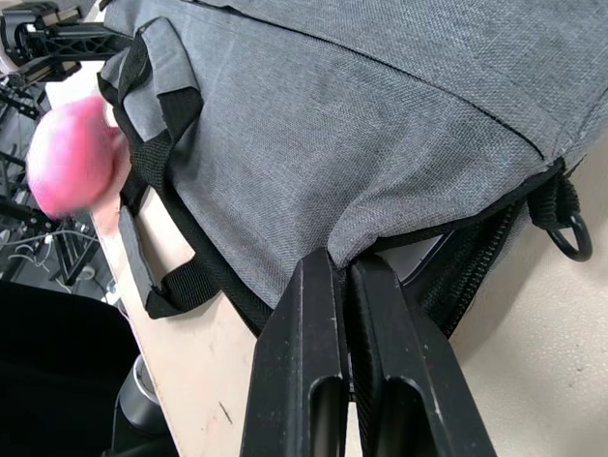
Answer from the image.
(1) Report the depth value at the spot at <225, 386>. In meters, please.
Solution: 0.200 meters
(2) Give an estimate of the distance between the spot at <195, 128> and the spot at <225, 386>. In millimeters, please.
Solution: 134 millimeters
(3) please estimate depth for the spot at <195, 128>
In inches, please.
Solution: 7.3 inches
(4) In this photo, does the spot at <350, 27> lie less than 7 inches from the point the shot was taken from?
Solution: yes
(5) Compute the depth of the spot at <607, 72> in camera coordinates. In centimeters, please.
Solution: 7.9 centimeters
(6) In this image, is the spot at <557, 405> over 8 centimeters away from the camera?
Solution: yes
